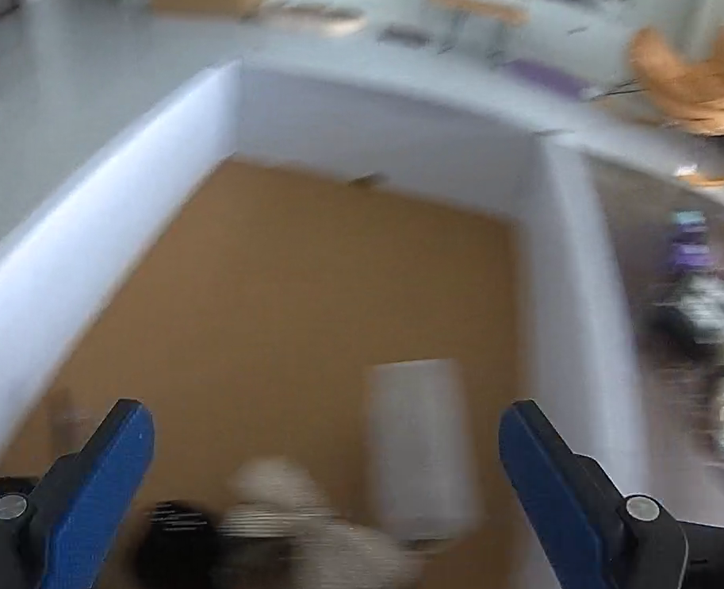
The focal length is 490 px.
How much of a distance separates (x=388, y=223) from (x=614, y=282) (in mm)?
210

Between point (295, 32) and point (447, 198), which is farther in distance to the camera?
point (295, 32)

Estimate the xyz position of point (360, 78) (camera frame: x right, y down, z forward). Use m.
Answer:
(0.001, -0.162, 0.344)

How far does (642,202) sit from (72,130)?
1.820 m

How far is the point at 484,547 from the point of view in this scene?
0.212 meters

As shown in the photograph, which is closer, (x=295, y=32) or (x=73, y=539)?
(x=73, y=539)

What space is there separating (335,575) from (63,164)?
167.4cm

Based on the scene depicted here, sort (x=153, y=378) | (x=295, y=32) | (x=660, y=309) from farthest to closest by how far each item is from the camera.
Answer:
(x=295, y=32) → (x=660, y=309) → (x=153, y=378)

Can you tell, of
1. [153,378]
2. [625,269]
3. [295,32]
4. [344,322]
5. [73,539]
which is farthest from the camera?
[295,32]

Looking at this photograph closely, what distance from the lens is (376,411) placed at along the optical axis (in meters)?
0.258

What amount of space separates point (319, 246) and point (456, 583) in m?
0.232

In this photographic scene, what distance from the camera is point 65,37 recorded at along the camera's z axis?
217.7cm

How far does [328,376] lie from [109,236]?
0.162 m

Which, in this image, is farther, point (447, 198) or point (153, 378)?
point (447, 198)

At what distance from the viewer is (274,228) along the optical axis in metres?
0.345

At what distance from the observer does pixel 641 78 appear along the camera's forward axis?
1.744 metres

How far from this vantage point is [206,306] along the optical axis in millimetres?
289

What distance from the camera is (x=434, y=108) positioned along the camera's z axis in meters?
0.340

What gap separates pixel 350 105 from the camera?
35.4 centimetres

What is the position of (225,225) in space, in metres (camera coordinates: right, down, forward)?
(-0.098, -0.049, 0.340)

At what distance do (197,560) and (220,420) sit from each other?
8.3 centimetres

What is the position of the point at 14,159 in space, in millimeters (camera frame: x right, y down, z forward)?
(-1240, -481, 1386)

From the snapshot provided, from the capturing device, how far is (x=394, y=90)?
0.340 meters
